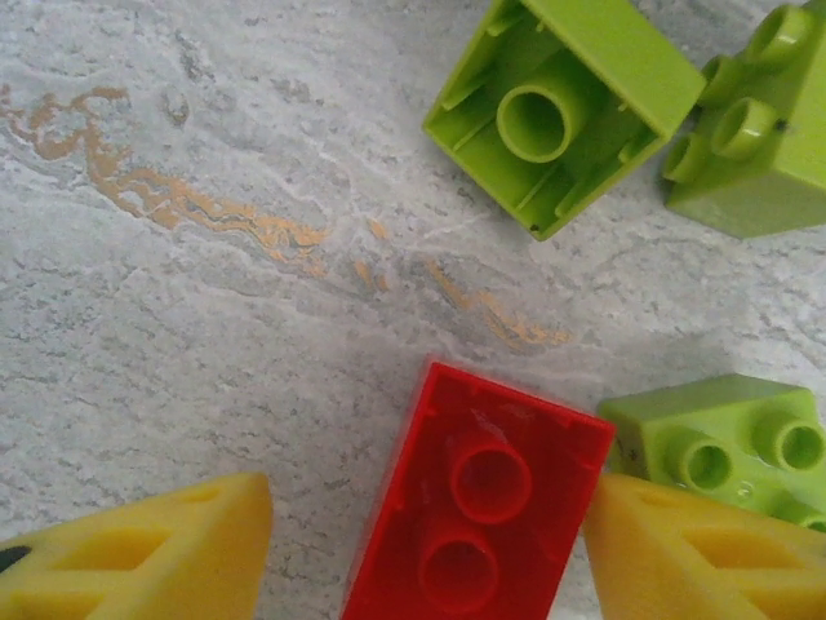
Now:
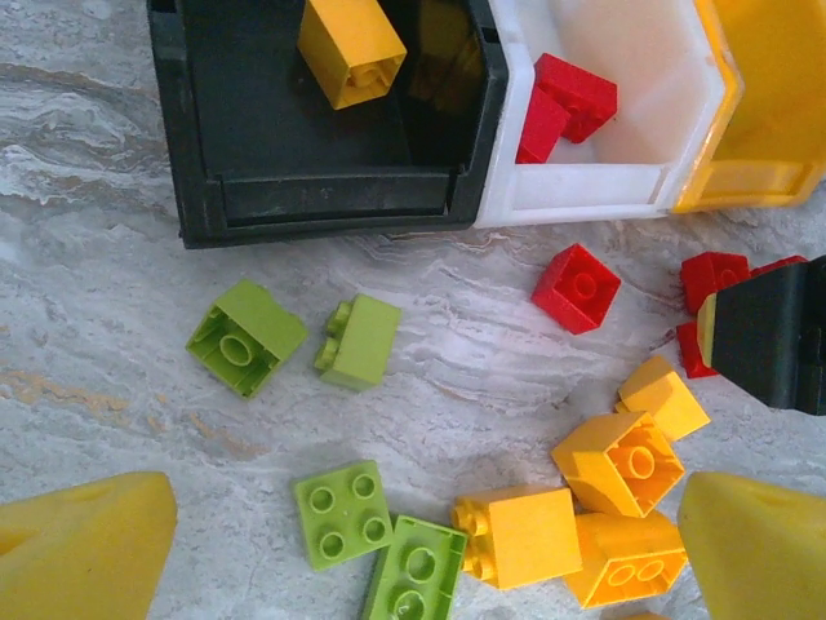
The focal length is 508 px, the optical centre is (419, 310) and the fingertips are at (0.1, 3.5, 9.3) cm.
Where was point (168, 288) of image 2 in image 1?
[383, 17]
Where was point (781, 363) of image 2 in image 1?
out of view
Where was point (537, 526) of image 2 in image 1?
out of view
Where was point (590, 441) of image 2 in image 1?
out of view
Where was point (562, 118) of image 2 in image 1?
out of view
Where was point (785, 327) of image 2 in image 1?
out of view
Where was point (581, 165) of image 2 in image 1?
out of view
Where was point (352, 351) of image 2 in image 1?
[815, 127]
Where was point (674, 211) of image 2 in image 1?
out of view
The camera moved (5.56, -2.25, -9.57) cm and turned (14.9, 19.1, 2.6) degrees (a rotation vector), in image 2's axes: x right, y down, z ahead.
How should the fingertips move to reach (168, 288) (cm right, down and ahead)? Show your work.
Same point in image 1: (383, 17)
Lens distortion: small
Corrected for the turn = (383, 17) rotated by (-14.9, -19.1, -2.6) degrees = (205, 163)
Disparity in y = 163 - 288 = -125 px
Pixels from centre = 163 - 310 = -147 px
Depth = (focal length * move down - pixels from centre * move ahead) / disparity = (508 * (-2.25) - (-147) * (-9.57)) / (-125) = (-1143 - 1406.79) / (-125) = -2549.79 / (-125) = 20.4 cm
Right of the camera = (x - centre x) * depth / focal length = (168 - 419) * 20.4 / 508 = -10.1 cm
Down from the camera = (y - centre y) * depth / focal length = (288 - 310) * 20.4 / 508 = -0.9 cm
From the fingertips = (right, down, depth) - fingertips = (-10.1, -0.9, 20.4) - (0.1, 3.5, 9.3) = (-10.2, -4.4, 11.1) cm
Between the fingers? no
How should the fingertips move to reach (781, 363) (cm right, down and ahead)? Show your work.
Same point in image 1: out of view, so can't triangulate
Depth: about 20.3 cm
Right of the camera: about 14.7 cm
Down from the camera: about 2.1 cm
From the fingertips = (right, down, depth) - fingertips = (14.7, 2.1, 20.3) - (0.1, 3.5, 9.3) = (14.6, -1.4, 11.0) cm
Between the fingers? no
